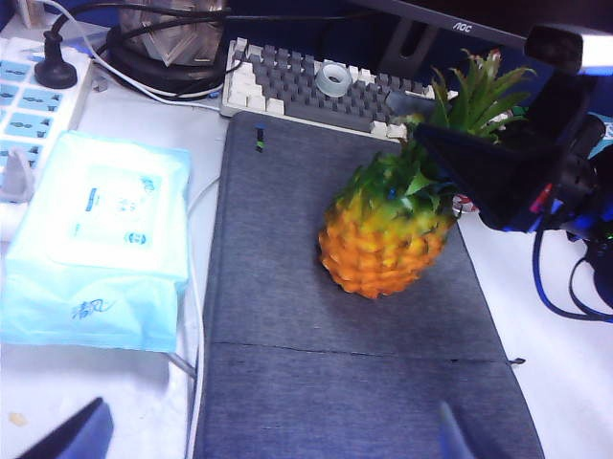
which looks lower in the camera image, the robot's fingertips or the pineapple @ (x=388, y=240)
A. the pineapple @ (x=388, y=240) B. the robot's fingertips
B. the robot's fingertips
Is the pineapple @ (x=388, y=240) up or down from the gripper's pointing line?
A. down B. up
A. down
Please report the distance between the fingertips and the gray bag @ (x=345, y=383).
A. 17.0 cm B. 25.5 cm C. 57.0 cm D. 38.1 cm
B. 25.5 cm
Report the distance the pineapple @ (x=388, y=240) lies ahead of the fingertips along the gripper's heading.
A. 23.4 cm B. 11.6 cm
A. 23.4 cm
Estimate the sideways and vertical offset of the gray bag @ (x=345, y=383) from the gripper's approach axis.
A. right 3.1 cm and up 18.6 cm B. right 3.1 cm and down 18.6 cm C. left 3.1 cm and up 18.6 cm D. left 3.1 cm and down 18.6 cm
B. right 3.1 cm and down 18.6 cm
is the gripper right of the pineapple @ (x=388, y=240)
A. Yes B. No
B. No
